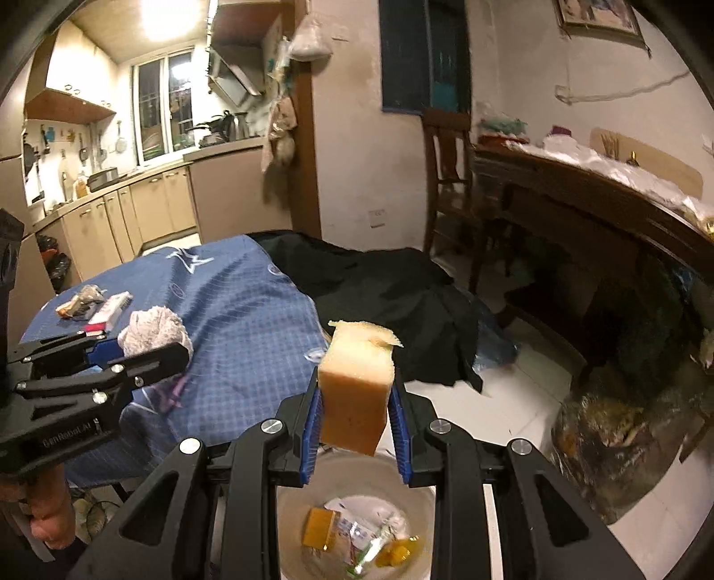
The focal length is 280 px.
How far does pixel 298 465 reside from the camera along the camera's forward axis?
66mm

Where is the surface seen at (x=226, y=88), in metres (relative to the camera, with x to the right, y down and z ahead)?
(-1.178, -1.944, 1.692)

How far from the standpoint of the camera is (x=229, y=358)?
0.390 metres

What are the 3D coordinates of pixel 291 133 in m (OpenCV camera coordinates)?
(-0.298, -0.764, 1.042)

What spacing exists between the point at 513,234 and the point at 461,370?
3.078 ft

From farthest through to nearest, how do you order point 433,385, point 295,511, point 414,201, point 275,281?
point 414,201 > point 433,385 > point 275,281 > point 295,511

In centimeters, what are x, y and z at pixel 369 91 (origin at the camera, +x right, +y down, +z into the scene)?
(5.7, -100.3, 101.7)

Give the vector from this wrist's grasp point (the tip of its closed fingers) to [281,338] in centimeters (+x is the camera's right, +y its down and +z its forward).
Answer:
(-12.2, 2.0, 29.8)

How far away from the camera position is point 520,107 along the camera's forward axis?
46.56 inches

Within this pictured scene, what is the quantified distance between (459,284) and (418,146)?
799 mm

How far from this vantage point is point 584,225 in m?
0.460

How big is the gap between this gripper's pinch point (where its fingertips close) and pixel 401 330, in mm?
801

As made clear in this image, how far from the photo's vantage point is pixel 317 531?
0.381 meters

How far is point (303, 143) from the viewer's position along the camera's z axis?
1.036m

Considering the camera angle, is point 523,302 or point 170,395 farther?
point 523,302

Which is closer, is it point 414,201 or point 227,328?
point 227,328

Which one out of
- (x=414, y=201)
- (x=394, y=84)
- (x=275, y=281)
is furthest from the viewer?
(x=414, y=201)

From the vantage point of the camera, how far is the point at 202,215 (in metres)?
1.203

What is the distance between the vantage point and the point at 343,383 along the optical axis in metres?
0.100

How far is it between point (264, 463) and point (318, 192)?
1241mm

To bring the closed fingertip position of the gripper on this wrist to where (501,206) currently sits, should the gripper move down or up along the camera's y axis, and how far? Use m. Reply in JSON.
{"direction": "up", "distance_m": 0.340}

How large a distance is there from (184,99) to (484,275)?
3.499m

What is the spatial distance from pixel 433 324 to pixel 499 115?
1490 mm

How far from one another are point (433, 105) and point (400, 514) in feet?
6.102

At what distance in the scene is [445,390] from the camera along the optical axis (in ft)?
2.899

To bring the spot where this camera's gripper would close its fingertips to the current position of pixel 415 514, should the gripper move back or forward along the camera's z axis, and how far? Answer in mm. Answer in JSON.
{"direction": "forward", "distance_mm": 214}

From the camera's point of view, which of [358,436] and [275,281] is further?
[275,281]
